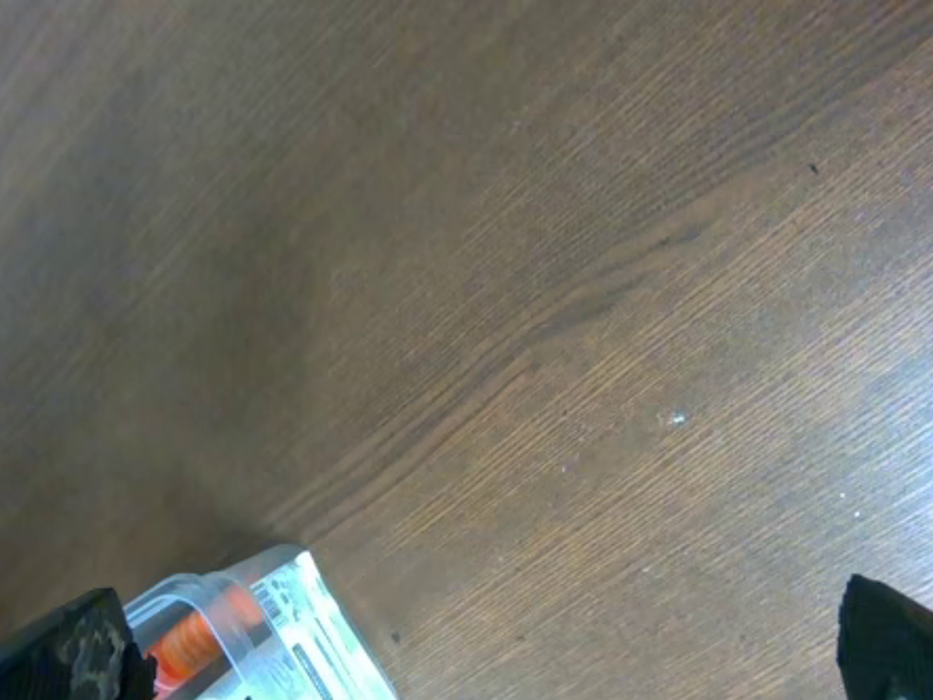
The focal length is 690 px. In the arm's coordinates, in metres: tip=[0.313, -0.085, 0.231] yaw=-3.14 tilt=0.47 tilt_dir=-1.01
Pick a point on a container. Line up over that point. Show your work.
Container: pixel (274, 688)
Going straight down, the gripper lands at: (591, 432)
Offset right in the picture ~ -0.124 m
Offset up in the picture ~ -0.104 m
Picture right, in the arm's axes = (cos(yaw), sin(yaw)) = (cos(-3.14), sin(-3.14)) = (-1.000, -0.002)
Picture up, in the arm's axes = (-sin(yaw), cos(yaw)) = (0.002, -1.000)
Move = offset right * picture right + offset up * picture up = -0.124 * (-1.000, -0.002) + (-0.104) * (0.002, -1.000) = (0.124, 0.104) m
Goal = tip + move = (0.313, -0.085) + (0.124, 0.104) = (0.437, 0.019) m
Distance to move = sqrt(0.124**2 + 0.104**2) = 0.162 m
Lined up to begin with (within 0.02 m)? 0.162 >= 0.02, so no
